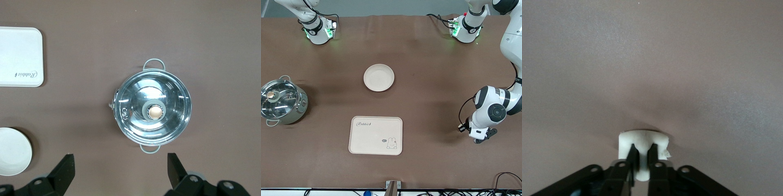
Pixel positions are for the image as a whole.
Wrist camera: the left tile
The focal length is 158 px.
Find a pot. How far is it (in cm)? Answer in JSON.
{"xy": [151, 110], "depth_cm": 44.4}
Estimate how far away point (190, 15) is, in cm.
59.0
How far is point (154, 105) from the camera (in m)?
0.446
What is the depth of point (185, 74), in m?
0.614
